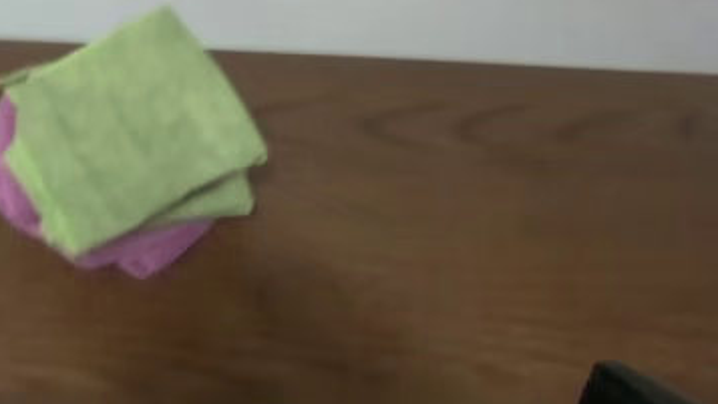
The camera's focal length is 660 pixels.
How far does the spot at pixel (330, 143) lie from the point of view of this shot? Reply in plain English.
The range from the camera to the spot at pixel (330, 143) is 58.6 cm.

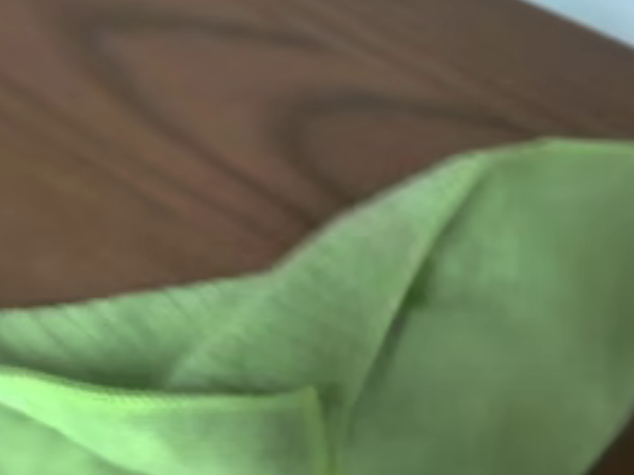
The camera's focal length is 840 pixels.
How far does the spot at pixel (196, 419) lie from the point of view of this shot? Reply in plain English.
The range from the camera to the spot at pixel (196, 419) is 26.4 cm.

